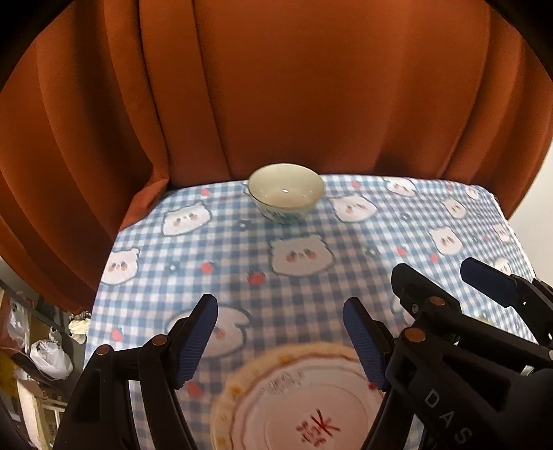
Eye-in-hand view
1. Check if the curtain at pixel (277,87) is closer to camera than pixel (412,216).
yes
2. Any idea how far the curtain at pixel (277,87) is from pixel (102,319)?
Roughly 49cm in a straight line.
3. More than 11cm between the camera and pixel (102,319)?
yes
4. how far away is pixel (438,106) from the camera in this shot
About 31cm.
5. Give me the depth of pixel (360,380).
Maybe 18cm.
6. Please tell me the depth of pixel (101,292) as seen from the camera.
That's 28cm.
